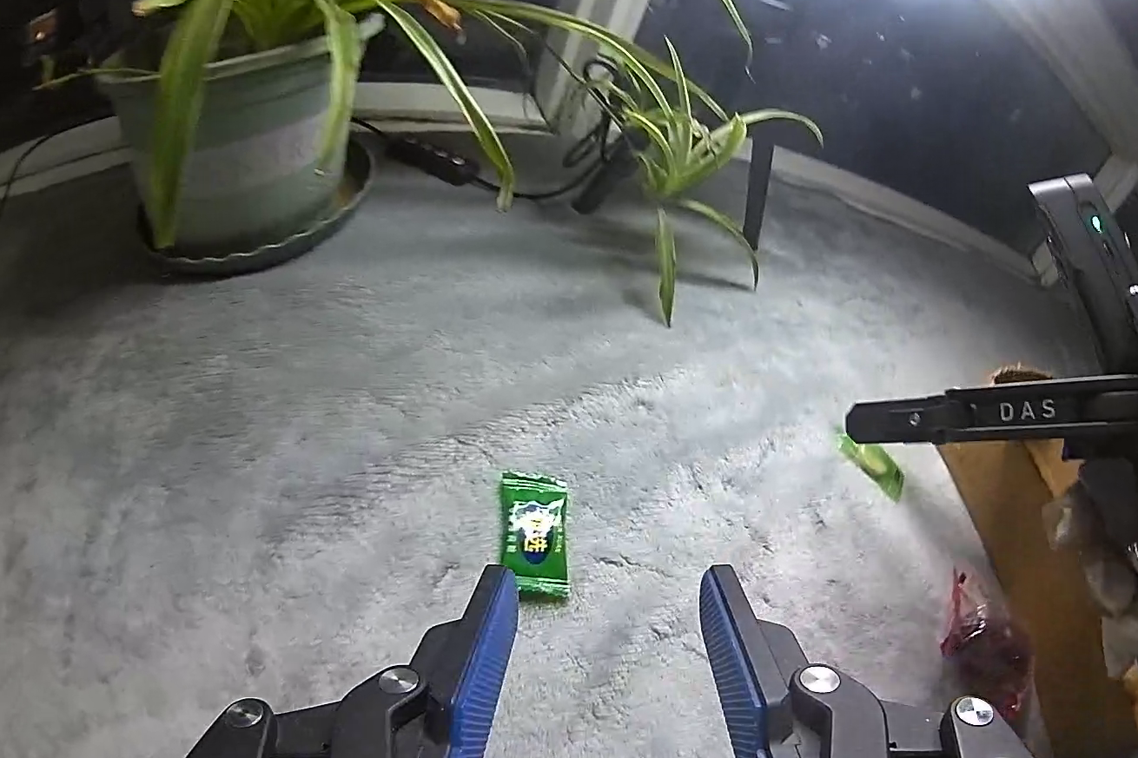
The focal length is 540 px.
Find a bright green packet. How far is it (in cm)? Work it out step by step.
Location: (534, 500)
Opposite edges: (504, 535), (564, 534)
Size in the image = sqrt((564 - 504)^2 + (535 - 534)^2) = 60 px
Physical size ≈ 2.2 cm
Depth = focal length * physical size / size in the image = 540 * 2.2 / 60 = 19.8 cm
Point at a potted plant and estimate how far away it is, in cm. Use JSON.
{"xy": [235, 124], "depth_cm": 15.4}
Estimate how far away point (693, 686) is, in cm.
17.8
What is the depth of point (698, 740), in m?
0.166
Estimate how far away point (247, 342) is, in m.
0.197
